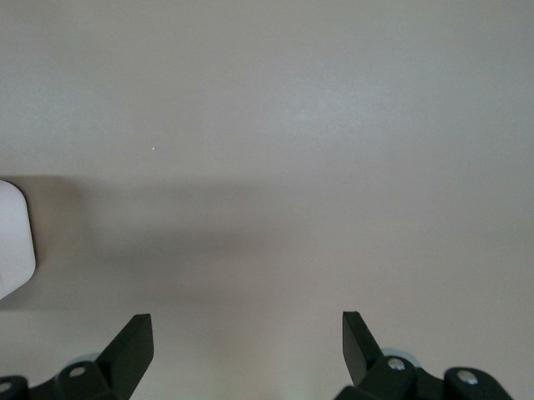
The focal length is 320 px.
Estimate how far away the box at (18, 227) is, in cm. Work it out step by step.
True span: about 17.0 cm
Edge pixels: (18, 188), (18, 287)
Span in pixels = 287 - 188 = 99 px
Depth = focal length * true span / span in pixels = 320 * 17.0 / 99 = 54.9 cm
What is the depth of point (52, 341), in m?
0.629
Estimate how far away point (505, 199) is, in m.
0.552
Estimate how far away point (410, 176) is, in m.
0.550
